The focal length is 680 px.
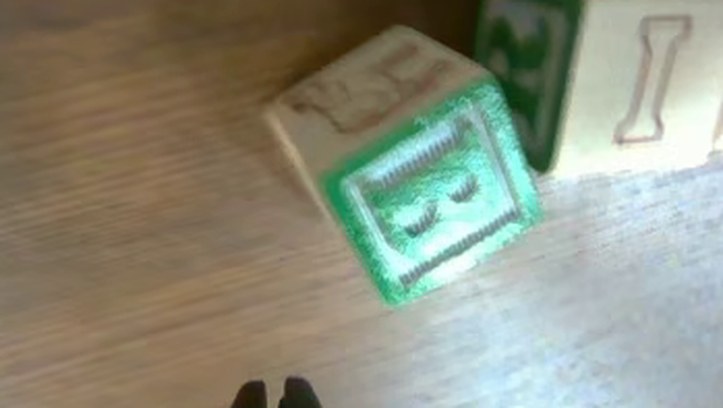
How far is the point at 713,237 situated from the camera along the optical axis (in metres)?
0.177

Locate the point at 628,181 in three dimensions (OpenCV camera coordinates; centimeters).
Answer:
(6.0, -0.5, 15.9)

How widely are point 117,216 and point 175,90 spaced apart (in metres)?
0.026

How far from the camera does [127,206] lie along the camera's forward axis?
0.118 meters

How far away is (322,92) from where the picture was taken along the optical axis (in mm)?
113

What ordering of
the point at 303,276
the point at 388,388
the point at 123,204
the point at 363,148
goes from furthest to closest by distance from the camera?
the point at 388,388 → the point at 303,276 → the point at 123,204 → the point at 363,148

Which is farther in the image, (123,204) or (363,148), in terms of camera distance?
(123,204)

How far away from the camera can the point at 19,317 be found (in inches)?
4.75

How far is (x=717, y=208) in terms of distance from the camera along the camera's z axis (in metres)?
0.173

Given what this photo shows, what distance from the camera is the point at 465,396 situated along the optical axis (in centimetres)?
17.3

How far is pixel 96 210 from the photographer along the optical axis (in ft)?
0.383

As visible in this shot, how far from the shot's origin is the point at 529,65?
111 millimetres

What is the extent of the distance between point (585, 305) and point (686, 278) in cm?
2.9

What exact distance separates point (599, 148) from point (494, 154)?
0.061 feet

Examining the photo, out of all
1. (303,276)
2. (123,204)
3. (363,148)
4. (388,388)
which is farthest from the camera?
(388,388)

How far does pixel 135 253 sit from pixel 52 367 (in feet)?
0.098

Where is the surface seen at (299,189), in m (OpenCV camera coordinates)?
(-0.012, -0.003, 0.130)

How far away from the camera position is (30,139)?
10.7 centimetres

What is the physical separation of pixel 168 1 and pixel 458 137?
0.051 m

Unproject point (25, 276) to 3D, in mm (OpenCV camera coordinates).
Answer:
(-62, 13, 117)

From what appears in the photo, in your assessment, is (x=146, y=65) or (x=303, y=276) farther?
(x=303, y=276)

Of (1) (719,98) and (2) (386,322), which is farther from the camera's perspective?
(2) (386,322)

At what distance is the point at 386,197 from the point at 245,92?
0.114 ft
